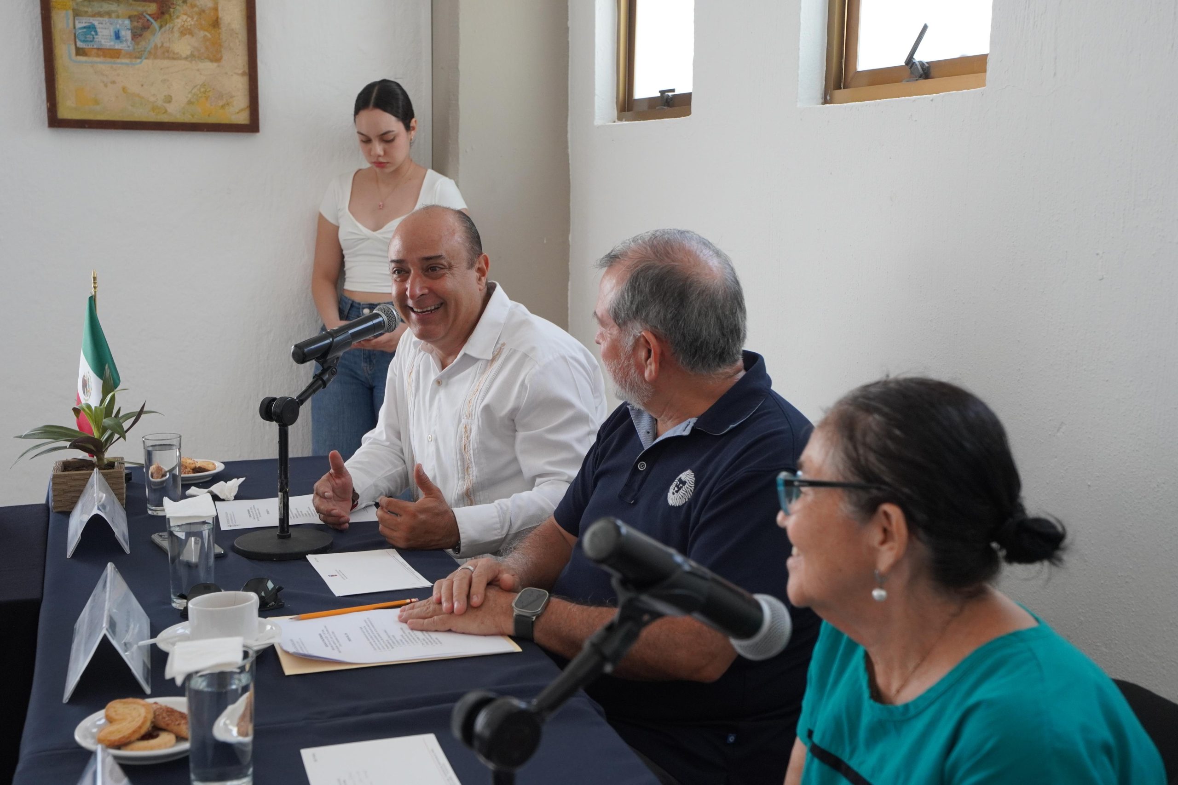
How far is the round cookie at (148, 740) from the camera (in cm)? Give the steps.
Opposite edges: (121, 746), (176, 741)
Actual size ≈ 6.2 cm
Apparent size = √((176 − 121)² + (746 − 741)²) = 55 px
Focal length ≈ 970 px
Depth = focal length × actual size ÷ apparent size = 970 × 6.2 ÷ 55 = 109.3 cm
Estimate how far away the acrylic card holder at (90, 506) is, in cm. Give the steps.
Opposite edges: (97, 468), (67, 557)
Actual size ≈ 18.6 cm
Apparent size = √((97 − 67)² + (557 − 468)²) = 94 px
Depth = focal length × actual size ÷ apparent size = 970 × 18.6 ÷ 94 = 191.9 cm
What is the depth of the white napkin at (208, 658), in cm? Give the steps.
Opposite edges: (165, 667), (243, 645)
Actual size ≈ 8.2 cm
Apparent size = √((243 − 165)² + (667 − 645)²) = 81 px
Depth = focal length × actual size ÷ apparent size = 970 × 8.2 ÷ 81 = 98.2 cm
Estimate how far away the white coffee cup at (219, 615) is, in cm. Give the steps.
Opposite edges: (188, 615), (258, 615)
Actual size ≈ 9.4 cm
Apparent size = 258 − 188 = 70 px
Depth = focal length × actual size ÷ apparent size = 970 × 9.4 ÷ 70 = 130.3 cm
